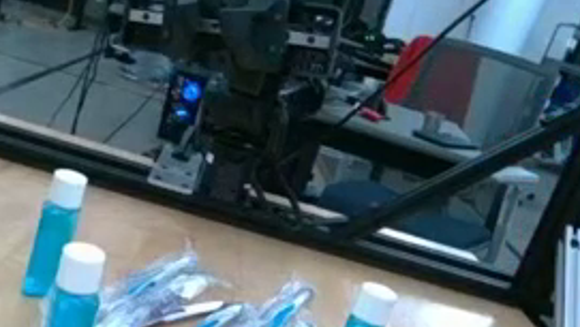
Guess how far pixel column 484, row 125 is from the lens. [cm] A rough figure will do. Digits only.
270
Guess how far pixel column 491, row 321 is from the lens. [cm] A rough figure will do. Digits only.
74
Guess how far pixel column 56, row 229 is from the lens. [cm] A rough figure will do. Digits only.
46
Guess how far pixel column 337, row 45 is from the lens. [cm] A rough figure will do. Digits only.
59
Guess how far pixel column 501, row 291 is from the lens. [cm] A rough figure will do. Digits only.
80
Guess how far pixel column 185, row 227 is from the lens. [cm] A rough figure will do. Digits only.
71
